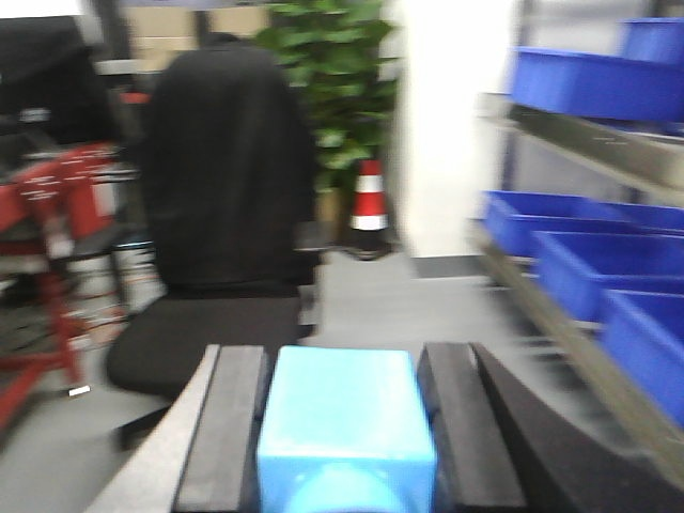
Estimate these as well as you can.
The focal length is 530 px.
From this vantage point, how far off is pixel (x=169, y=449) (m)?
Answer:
0.08 m
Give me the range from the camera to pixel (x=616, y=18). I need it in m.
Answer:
2.08 m
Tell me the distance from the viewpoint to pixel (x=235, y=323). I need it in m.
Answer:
1.43 m
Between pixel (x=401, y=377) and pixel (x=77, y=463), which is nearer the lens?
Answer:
Pixel (x=401, y=377)
